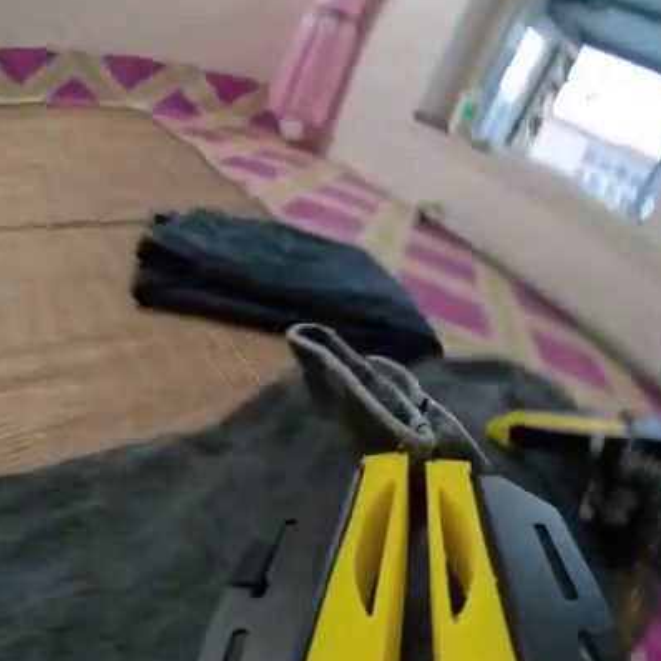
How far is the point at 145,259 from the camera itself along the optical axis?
23.83 inches

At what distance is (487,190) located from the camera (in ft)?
5.113

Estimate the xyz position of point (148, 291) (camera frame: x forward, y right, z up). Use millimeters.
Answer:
(575, -226, 55)

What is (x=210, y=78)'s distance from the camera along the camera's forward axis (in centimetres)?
210.1

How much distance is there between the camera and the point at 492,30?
167.2 cm

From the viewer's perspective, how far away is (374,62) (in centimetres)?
194.2

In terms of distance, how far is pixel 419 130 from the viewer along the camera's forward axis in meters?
1.781

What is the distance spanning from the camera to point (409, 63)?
1.801 meters

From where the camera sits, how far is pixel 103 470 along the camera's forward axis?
325 millimetres

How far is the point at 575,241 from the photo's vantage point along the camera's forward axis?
1.323 meters
